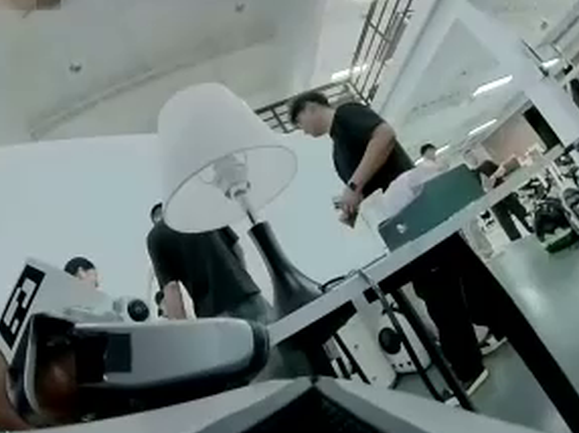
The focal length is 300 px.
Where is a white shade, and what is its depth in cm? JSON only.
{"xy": [215, 144], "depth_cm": 35.7}
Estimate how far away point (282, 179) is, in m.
0.506
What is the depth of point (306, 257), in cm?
233.3
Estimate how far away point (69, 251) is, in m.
2.028
